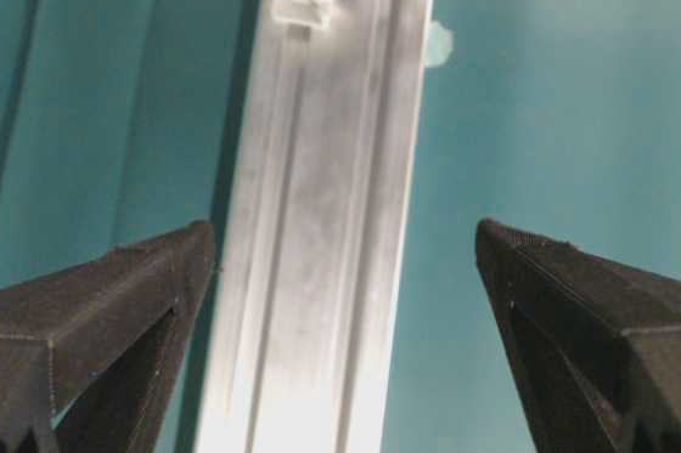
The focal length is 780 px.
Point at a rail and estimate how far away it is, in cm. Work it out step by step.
Location: (320, 278)
Edge pixels: (233, 177), (408, 198)
Span in pixels = sqrt((408 - 233)^2 + (198 - 177)^2) = 176 px
True span: about 5.9 cm
Distance from the camera = focal length * true span / span in pixels = 780 * 5.9 / 176 = 26.1 cm
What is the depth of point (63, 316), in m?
0.091
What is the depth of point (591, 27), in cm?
30.5
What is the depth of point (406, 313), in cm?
28.5
